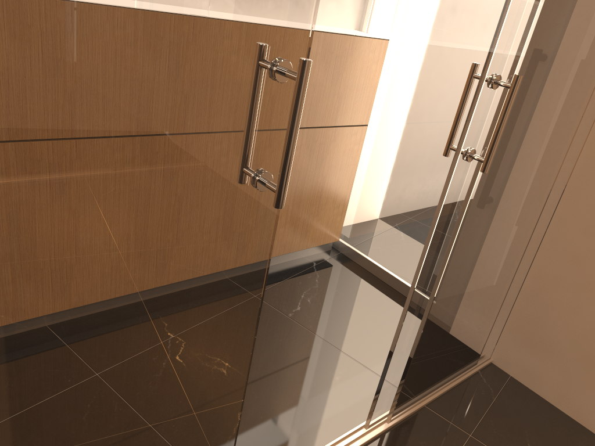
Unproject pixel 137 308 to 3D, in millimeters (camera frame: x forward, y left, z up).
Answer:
(1082, 336, -179)

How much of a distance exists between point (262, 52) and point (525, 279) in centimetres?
210

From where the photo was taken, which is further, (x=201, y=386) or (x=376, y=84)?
(x=376, y=84)

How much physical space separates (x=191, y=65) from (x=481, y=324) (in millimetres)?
2024

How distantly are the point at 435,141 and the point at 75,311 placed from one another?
239cm

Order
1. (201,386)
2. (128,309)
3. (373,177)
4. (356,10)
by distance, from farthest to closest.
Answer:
(373,177), (356,10), (201,386), (128,309)

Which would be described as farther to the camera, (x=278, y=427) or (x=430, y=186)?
(x=430, y=186)

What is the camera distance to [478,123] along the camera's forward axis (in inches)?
65.5

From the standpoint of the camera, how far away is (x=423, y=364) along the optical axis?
221 cm

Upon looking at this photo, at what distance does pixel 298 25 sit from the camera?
40.6 inches

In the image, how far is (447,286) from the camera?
2.00 m

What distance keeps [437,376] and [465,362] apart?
0.25 meters

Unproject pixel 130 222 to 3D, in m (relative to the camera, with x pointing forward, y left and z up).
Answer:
(0.98, 0.32, 0.00)

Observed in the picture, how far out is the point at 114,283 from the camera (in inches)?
40.0

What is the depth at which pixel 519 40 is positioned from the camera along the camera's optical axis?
160cm

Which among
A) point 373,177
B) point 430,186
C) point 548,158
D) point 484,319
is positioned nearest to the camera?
point 548,158

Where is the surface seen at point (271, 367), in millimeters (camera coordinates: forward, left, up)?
(2451, 126, -690)

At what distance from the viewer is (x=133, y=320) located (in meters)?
1.09

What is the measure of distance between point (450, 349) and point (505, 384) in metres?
0.57

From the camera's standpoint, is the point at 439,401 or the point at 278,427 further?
the point at 439,401

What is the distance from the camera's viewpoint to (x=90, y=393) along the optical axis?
1.10 metres

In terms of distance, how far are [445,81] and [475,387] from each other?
1.63 meters

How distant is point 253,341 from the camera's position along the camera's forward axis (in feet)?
4.58
